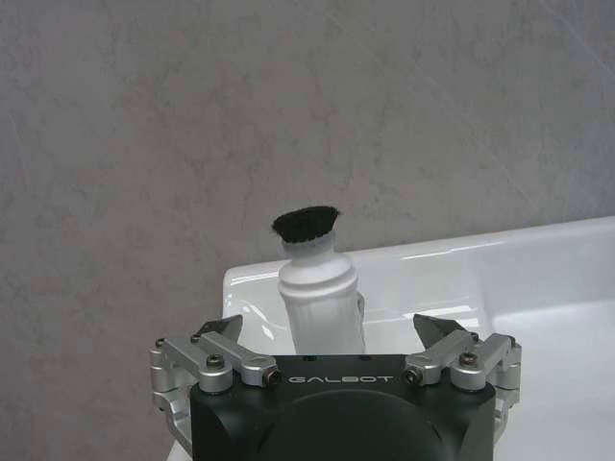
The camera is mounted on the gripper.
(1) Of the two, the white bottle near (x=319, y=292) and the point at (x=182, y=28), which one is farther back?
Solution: the point at (x=182, y=28)
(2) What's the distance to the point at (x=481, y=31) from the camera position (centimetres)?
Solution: 28.7 centimetres
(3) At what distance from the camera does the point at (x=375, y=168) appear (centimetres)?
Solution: 32.0 centimetres
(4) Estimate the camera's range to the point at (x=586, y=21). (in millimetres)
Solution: 285 millimetres
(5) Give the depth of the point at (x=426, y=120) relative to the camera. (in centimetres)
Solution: 30.8 centimetres
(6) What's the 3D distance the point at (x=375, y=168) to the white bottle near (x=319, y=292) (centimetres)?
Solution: 17.7 centimetres
